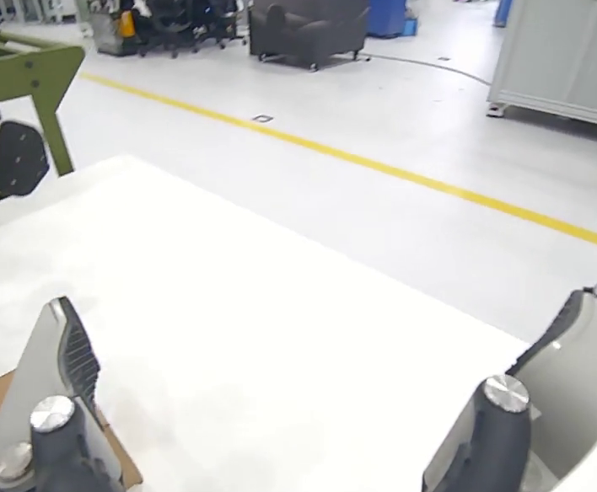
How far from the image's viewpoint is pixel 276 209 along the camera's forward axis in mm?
1891

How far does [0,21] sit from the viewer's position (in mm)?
4873

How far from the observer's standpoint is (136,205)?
573mm

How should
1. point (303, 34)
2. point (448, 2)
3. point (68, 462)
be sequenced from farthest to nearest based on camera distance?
point (448, 2)
point (303, 34)
point (68, 462)

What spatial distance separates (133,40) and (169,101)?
1589mm

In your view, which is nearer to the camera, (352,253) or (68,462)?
(68,462)

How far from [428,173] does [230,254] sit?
1939 millimetres

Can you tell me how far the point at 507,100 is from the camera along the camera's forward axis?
2955 millimetres

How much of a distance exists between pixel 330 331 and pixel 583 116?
10.323ft

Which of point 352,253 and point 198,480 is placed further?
point 352,253

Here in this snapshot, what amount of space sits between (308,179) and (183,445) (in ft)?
6.296

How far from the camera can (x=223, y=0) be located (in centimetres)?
450.5

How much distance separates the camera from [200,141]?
2564 millimetres

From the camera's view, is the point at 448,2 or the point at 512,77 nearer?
the point at 512,77

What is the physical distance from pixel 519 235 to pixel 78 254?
1.721 m

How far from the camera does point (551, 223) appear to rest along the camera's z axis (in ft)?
5.954

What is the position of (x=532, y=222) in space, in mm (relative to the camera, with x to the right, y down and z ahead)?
(1027, -99, 1814)

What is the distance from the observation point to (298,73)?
3.956 metres

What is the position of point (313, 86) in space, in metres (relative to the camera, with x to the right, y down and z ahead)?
(0.082, -1.360, 3.581)

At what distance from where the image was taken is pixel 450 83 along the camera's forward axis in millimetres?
3762

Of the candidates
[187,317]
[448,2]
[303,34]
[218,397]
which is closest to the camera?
[218,397]

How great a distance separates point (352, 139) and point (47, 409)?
2.645 m

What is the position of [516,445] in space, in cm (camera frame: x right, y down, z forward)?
(3.7, 3.5, 6.7)
